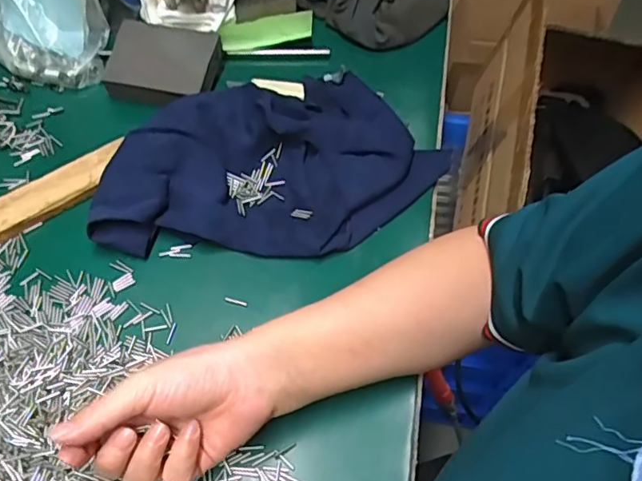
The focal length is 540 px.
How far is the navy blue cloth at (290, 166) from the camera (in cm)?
46.2
